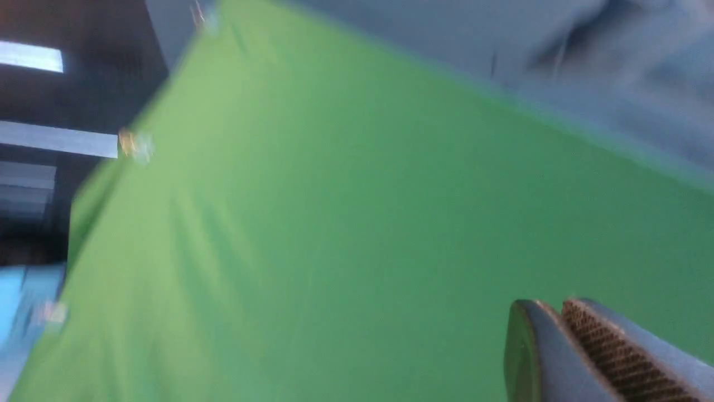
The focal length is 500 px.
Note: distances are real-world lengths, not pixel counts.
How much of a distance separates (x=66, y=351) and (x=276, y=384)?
29.9 centimetres

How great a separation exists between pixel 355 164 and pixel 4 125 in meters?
0.598

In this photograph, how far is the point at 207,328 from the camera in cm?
73.3

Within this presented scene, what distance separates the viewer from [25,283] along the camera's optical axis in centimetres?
74.2

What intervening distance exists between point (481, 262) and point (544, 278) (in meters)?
0.095

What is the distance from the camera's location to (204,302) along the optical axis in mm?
741

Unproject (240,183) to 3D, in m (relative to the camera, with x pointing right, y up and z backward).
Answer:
(-0.185, 0.037, -0.781)

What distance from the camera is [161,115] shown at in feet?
2.620

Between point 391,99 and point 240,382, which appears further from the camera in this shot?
point 391,99

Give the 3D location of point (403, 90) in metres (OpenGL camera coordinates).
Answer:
(0.072, 0.190, -0.822)

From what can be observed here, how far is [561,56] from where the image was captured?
88.8 cm

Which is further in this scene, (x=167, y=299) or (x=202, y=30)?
(x=202, y=30)

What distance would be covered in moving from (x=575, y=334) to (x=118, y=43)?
100.4cm

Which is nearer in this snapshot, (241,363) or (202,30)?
(241,363)

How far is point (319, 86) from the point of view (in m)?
0.823

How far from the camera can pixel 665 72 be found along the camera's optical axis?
2.701ft

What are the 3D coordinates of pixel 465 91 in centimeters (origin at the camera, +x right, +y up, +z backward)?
(17.1, 18.6, -81.1)

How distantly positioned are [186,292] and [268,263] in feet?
0.410

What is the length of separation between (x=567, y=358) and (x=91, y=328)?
771 millimetres

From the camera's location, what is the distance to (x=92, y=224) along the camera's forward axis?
0.753 metres

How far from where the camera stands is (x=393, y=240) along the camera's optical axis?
2.516ft
